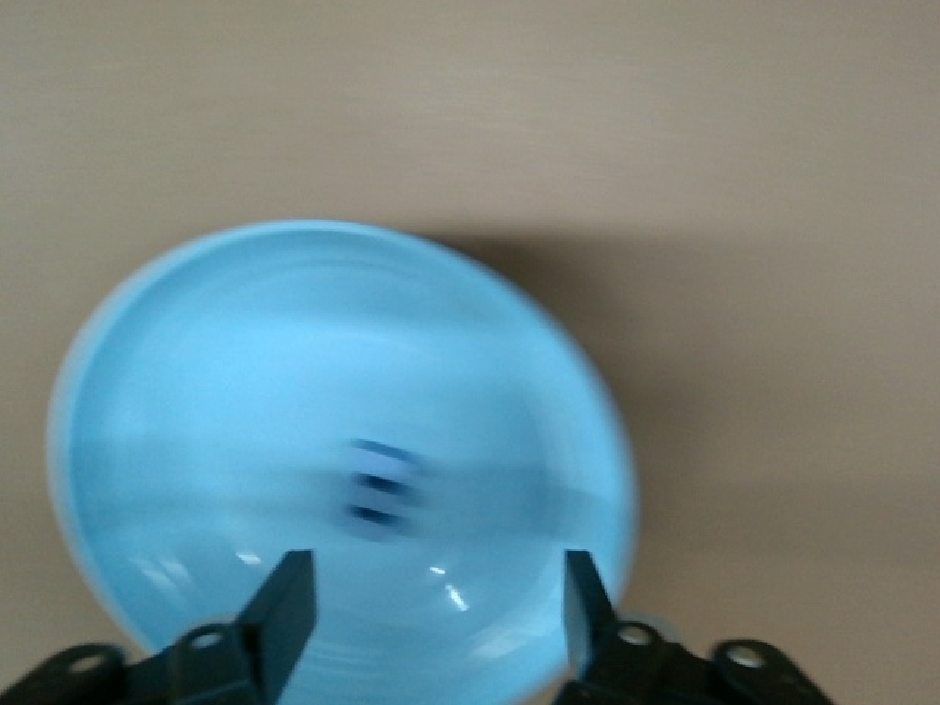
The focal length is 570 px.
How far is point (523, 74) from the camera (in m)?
0.175
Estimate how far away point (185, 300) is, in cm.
18.1
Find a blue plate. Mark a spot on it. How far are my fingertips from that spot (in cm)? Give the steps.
Where the fingertips would meet: at (438, 574), depth: about 16.4 cm
Blue plate: at (222, 369), depth: about 19.7 cm
Forward = object depth - fingertip depth = 19.7 - 16.4 = 3.3 cm
Right of the fingertips: about -7.7 cm
Down from the fingertips: about -5.9 cm
Total distance = sqrt(forward^2 + right^2 + down^2) = sqrt(3.3^2 + (-7.7)^2 + (-5.9)^2) = 10.2 cm
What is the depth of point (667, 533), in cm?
22.0
